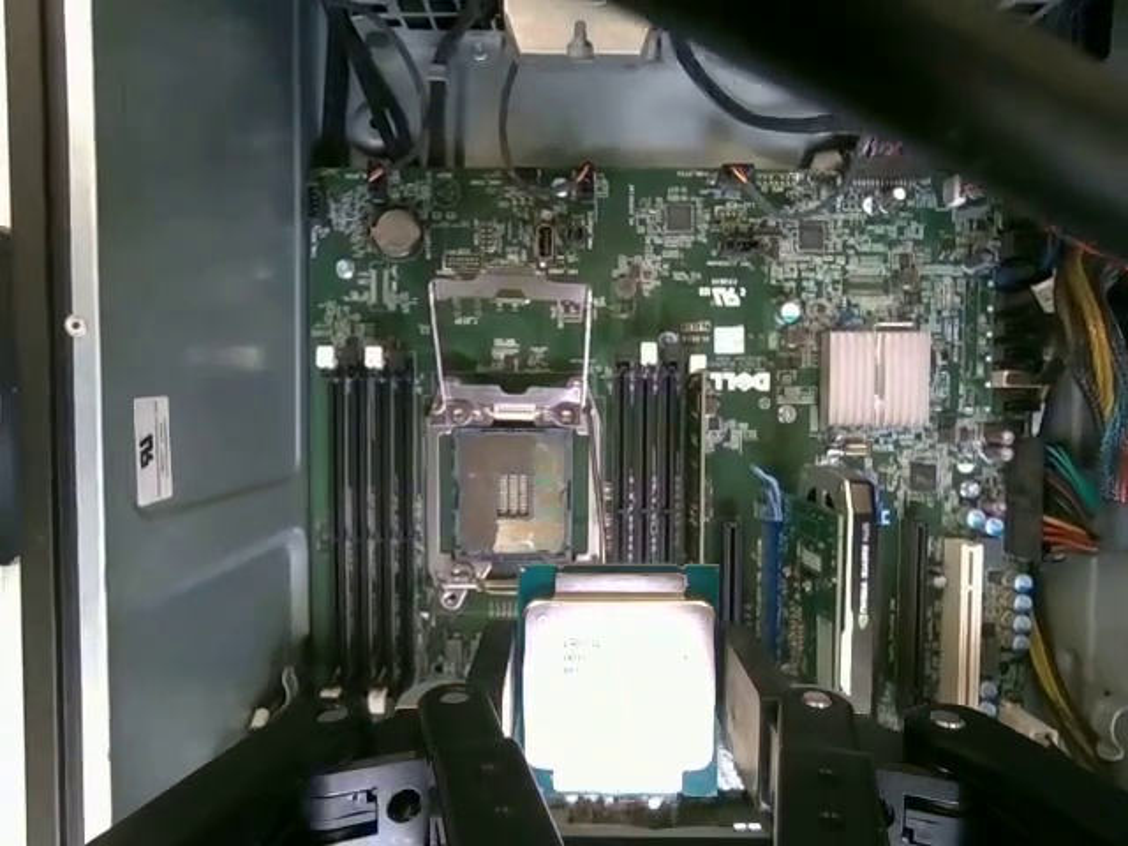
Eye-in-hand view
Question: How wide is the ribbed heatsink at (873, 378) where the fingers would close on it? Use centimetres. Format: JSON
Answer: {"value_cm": 4.5}

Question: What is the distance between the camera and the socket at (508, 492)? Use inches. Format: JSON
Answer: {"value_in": 12.0}

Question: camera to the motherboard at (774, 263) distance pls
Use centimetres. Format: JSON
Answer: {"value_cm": 30.4}

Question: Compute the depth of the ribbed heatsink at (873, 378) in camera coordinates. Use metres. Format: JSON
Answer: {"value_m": 0.295}

